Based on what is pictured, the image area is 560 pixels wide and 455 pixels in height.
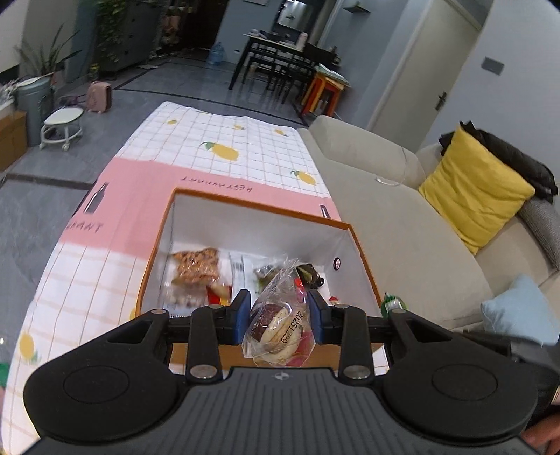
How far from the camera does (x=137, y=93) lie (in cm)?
191.3

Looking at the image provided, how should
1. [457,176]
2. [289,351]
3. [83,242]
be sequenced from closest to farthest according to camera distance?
1. [289,351]
2. [83,242]
3. [457,176]

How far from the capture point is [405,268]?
1.995ft

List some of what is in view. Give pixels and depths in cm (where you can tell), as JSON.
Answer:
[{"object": "clear-wrapped pastry", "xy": [276, 325]}, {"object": "orange box", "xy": [259, 207], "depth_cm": 39.2}, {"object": "sofa", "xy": [402, 217], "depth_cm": 79.7}, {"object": "checked table", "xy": [224, 137], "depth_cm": 78.4}]

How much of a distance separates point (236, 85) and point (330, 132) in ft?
8.891

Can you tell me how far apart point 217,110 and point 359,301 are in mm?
2282

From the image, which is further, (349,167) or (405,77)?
(405,77)

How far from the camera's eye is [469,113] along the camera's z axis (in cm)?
119.5

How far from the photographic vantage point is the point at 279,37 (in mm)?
2837

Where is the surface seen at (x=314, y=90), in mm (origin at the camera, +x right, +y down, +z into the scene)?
(350, -1539, 2480)

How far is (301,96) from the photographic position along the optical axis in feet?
9.994

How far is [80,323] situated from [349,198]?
733mm

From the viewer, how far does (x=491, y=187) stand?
0.755 metres

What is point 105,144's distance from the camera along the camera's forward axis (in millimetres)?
1215

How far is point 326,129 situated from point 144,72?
2.905m

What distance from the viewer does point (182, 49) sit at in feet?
13.278

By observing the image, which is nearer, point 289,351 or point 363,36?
point 289,351

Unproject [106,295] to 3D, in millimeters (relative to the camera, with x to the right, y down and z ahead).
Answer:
(-250, 87, 308)
